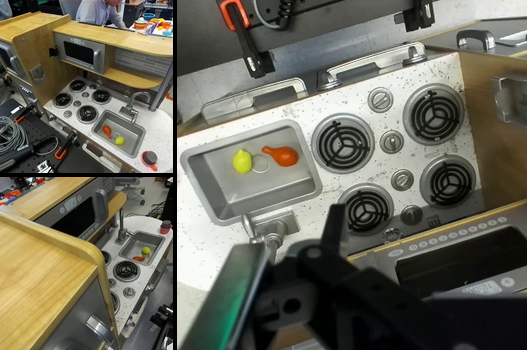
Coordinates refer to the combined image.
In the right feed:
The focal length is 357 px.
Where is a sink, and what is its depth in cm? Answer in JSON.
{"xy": [264, 184], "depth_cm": 82.0}
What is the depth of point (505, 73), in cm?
56.7
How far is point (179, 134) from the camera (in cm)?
71.9
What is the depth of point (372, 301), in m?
0.084
